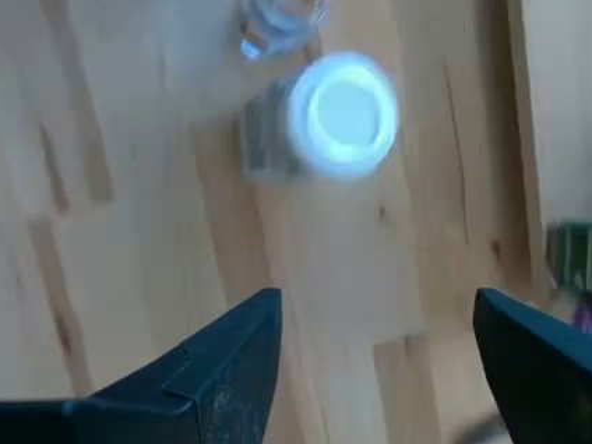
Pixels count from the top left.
(1) Does the white-lidded jar located at x=319, y=124 lie left or right of the jaws? Use a full sentence.
Solution: The lateral correction needed for the white-lidded jar located at x=319, y=124 is to the left.
(2) Please estimate how far the white-lidded jar located at x=319, y=124 lies ahead of the gripper tips along its pointing axis. Use a full sentence.
Solution: Along the gripper's pointing direction, the white-lidded jar located at x=319, y=124 lies ahead of the fingertips by 72 mm.
(3) In the tool frame, what's the up-or-down component of the offset to the white-lidded jar located at x=319, y=124 from the tool axis? Use a full sentence.
Solution: For the arm to point straight at the white-lidded jar located at x=319, y=124, its up/down shift in the gripper's own frame is 33 mm up.
